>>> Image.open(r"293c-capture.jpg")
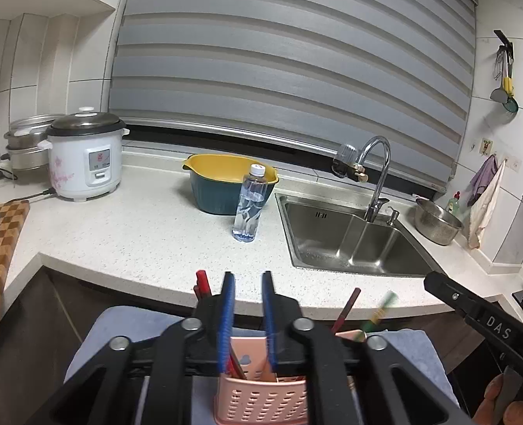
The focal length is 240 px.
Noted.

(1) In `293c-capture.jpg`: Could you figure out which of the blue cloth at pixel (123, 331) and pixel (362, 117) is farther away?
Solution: Pixel (362, 117).
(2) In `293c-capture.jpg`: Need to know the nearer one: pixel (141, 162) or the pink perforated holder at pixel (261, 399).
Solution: The pink perforated holder at pixel (261, 399).
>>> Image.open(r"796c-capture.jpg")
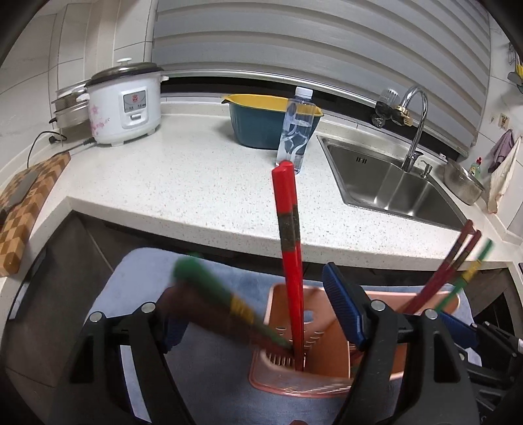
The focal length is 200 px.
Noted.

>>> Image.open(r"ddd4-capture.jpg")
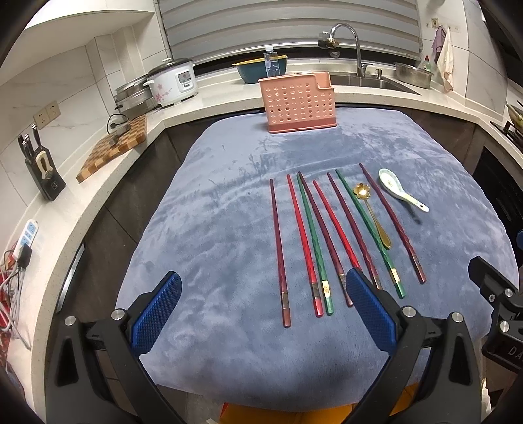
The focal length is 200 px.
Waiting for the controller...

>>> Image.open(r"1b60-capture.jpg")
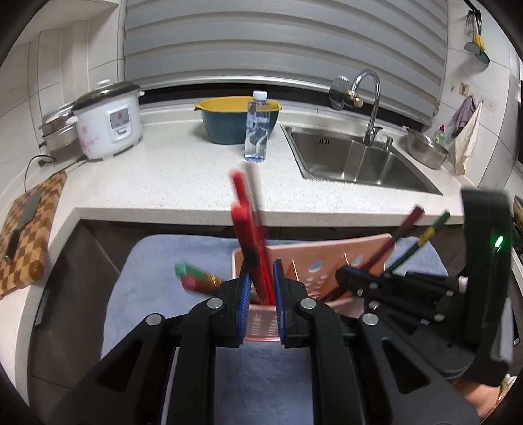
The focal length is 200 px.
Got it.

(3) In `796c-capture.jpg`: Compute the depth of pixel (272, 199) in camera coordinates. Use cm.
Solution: Around 33.4 centimeters.
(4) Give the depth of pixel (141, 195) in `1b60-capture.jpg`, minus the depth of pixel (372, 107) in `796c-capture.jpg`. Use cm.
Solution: -31.6 centimeters.
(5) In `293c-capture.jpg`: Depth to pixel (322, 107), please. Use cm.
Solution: Around 84.0 centimeters.
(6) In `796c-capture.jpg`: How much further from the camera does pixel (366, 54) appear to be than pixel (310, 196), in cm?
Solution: Around 15.4 centimeters.
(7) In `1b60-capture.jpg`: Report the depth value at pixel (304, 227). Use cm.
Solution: Around 40.5 centimeters.
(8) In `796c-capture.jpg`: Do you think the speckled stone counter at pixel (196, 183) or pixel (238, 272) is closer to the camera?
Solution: Pixel (238, 272).
